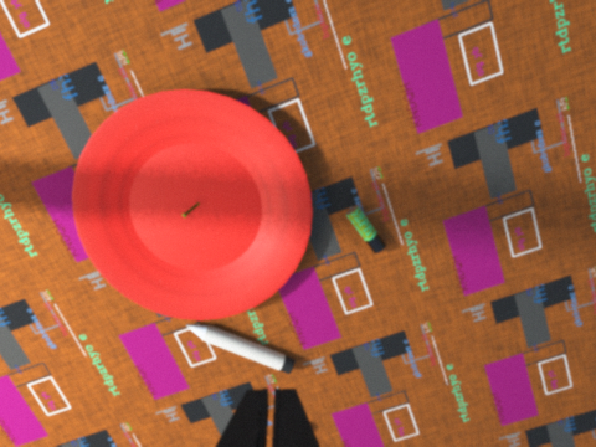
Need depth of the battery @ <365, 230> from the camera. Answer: 42.7 cm
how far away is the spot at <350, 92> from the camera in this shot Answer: 40.2 cm
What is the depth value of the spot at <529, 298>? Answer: 47.2 cm
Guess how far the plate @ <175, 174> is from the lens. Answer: 41.4 cm
